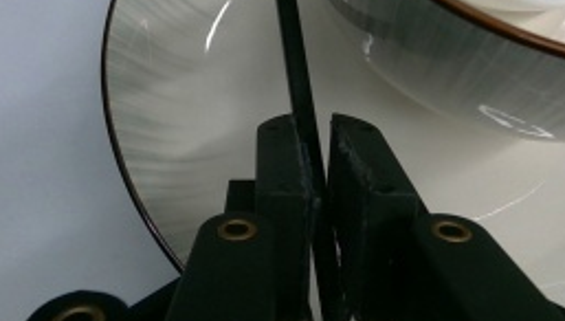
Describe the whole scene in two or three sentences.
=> Black gripper jaws reach up from the bottom of the view, with a thin dark rod running between them. Behind them is a large, glossy whitish dish with a dark rim, and part of another rimmed dish is visible at the upper right. A plain pale bluish-grey surface shows on the left.
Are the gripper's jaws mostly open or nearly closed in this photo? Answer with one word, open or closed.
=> Closed
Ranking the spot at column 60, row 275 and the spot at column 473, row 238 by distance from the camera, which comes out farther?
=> the spot at column 60, row 275
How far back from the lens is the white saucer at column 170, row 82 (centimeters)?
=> 13.2cm
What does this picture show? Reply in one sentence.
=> A black gripper with a thin dark rod between its jaws is seen in front of glossy white dishware with dark brown rims.
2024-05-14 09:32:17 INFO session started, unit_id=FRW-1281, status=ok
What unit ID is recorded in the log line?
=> FRW-1281
